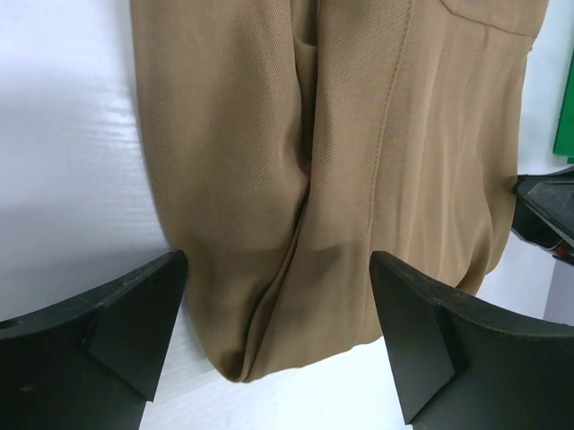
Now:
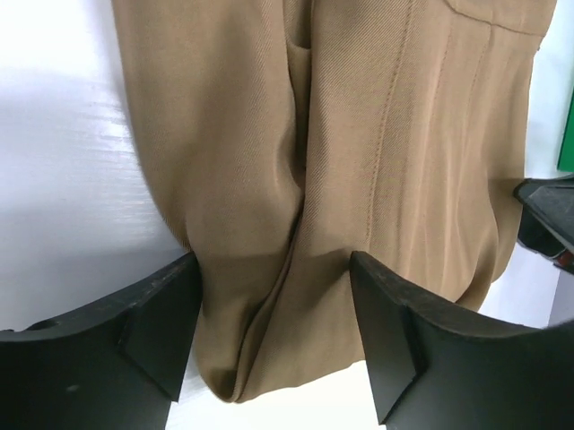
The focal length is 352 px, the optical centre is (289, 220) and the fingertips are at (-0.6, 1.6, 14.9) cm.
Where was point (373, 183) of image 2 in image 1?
[375, 172]
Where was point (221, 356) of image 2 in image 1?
[228, 341]
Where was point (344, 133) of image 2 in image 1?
[348, 124]
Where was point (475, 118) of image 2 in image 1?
[471, 115]
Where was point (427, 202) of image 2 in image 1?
[425, 193]
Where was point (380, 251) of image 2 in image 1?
[381, 238]
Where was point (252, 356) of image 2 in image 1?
[258, 340]
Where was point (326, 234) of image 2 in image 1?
[330, 220]
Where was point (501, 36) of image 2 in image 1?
[495, 36]
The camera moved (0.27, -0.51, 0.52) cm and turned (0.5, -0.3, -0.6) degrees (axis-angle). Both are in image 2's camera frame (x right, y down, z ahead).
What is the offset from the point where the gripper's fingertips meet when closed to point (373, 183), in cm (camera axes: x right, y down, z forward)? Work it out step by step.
Match in image 1: (375, 172)
Lens distortion: small
With the camera's turn undone = (375, 172) rotated by (-0.5, 0.3, 0.6) degrees = (377, 176)
Shift in y = 176 − 183 = -7 px, too small to triangulate
Depth by eye ≈ 15.0 cm
Right of the camera = (x − centre x) × depth / focal length = (373 − 289) × 15.0 / 352 = 3.6 cm
Down from the camera = (y − centre y) × depth / focal length = (183 − 220) × 15.0 / 352 = -1.6 cm
Offset = (right, down, depth) − fingertips = (3.6, -1.6, 15.0) − (-0.6, 1.6, 14.9) = (4.2, -3.2, 0.1) cm
Between the fingers? no
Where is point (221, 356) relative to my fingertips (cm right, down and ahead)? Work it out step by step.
Match in image 1: (228, 341)
Lens distortion: too large to triangulate
Depth by eye ≈ 13.8 cm
Right of the camera = (x − centre x) × depth / focal length = (221 − 289) × 13.8 / 352 = -2.7 cm
Down from the camera = (y − centre y) × depth / focal length = (356 − 220) × 13.8 / 352 = 5.3 cm
Offset = (right, down, depth) − fingertips = (-2.7, 5.3, 13.8) − (-0.6, 1.6, 14.9) = (-2.1, 3.7, -1.1) cm
Between the fingers? maybe
